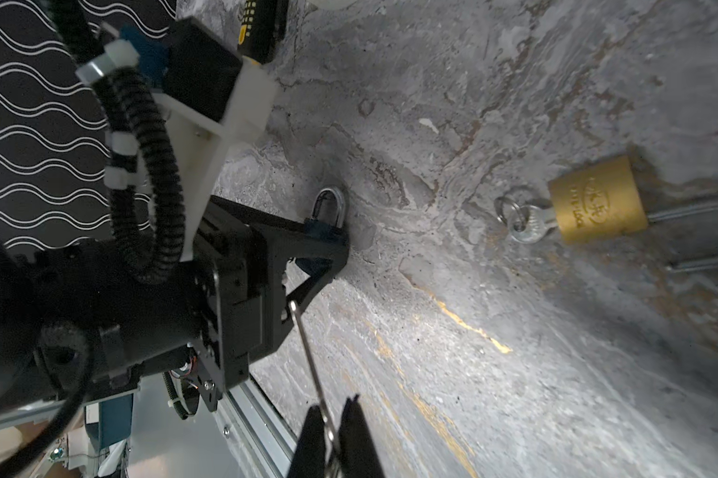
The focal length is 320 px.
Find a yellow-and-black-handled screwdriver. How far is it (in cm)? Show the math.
Position in the image: (266, 5)
Edge pixels: (244, 9), (286, 17)
Size in the image = sqrt((286 - 244)^2 + (17 - 9)^2) = 43 px
Real size ≈ 3.6 cm
Distance = focal length * real size / size in the image = 320 * 3.6 / 43 = 26.8 cm
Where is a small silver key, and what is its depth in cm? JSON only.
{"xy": [543, 221], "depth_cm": 13.1}
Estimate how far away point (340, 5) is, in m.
0.220
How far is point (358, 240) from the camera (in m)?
0.212
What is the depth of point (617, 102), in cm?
11.6
